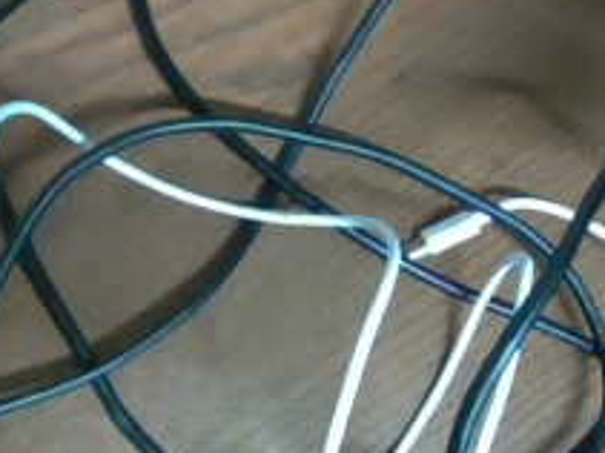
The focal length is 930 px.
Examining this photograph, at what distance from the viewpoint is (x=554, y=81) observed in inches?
12.52

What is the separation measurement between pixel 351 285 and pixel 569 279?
0.235ft

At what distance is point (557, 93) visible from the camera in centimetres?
31.7

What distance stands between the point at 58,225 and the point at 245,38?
83 millimetres

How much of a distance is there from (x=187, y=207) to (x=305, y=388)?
6.4 centimetres

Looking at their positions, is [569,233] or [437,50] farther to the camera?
[437,50]

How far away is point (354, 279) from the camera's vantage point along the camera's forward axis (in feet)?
0.94

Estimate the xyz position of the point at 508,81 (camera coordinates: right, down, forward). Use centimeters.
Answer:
(6.9, -4.7, 31.4)

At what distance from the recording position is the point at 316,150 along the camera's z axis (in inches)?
11.62

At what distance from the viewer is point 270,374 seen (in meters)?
0.27

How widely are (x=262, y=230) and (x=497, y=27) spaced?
10.8cm

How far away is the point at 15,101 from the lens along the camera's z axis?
0.28 meters

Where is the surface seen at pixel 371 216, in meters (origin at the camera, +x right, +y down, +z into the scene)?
(0.021, -0.003, 0.291)

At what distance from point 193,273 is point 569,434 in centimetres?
12.8

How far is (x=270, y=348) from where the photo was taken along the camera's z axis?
276 mm

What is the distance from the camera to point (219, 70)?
0.965ft

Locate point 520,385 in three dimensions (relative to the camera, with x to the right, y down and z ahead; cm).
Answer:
(6.9, 5.0, 28.9)

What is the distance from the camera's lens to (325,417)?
274 millimetres

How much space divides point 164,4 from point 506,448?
0.17 metres

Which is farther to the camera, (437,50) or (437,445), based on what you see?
(437,50)
